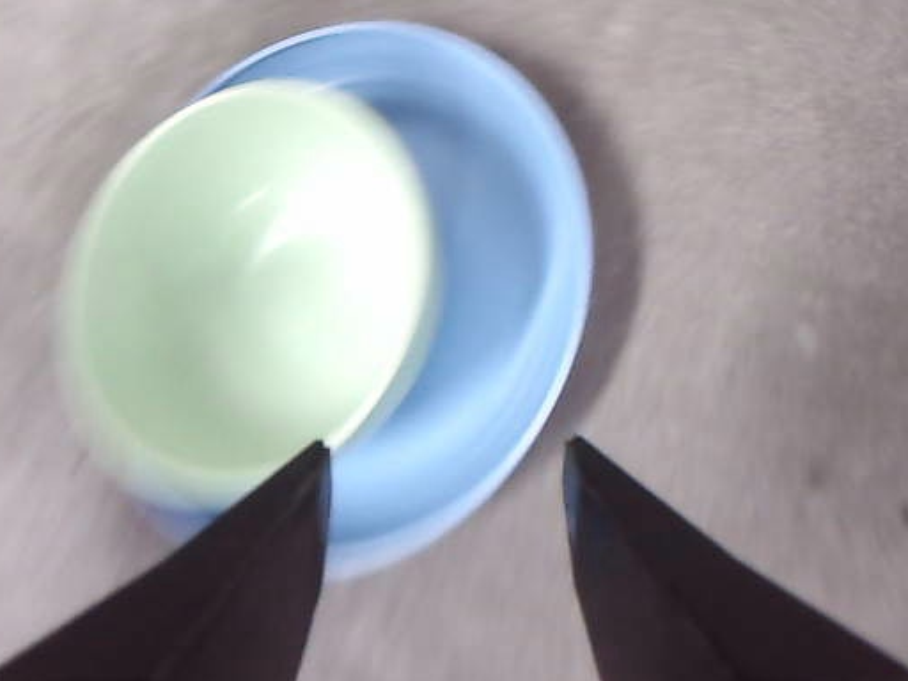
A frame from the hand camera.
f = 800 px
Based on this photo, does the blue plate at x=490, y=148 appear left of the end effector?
No.

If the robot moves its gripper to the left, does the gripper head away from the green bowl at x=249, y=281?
No.

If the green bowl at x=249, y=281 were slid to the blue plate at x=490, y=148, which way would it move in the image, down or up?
Up.

